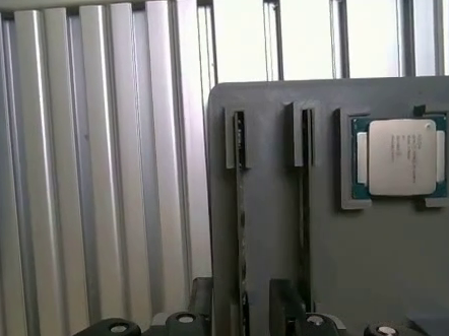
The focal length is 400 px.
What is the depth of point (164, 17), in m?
0.241
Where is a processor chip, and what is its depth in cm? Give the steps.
Pixel: (401, 144)
Endpoints: (402, 119), (402, 195)
Size in pixels = 195 − 119 = 76 px
True size ≈ 4.2 cm
Distance from the camera = focal length × true size ÷ size in pixels = 400 × 4.2 ÷ 76 = 22.1 cm
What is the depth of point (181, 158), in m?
0.244
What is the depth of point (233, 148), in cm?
21.5
